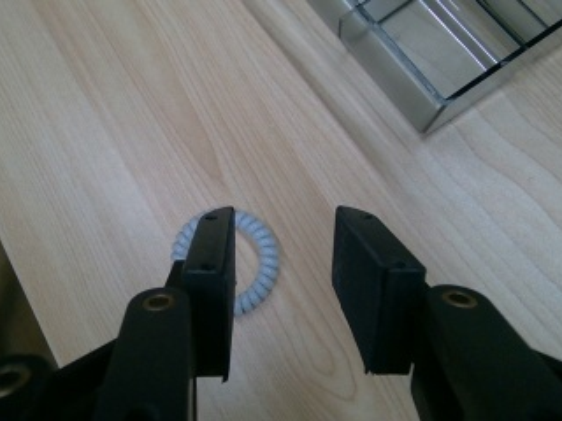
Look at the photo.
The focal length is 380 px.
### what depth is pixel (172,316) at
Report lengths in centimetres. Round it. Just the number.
6

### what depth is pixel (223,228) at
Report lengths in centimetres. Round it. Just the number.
9

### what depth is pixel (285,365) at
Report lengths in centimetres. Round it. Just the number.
17

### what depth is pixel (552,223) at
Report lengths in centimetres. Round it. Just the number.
17

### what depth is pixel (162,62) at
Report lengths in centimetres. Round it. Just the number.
20

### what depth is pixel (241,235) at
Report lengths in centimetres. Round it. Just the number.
19

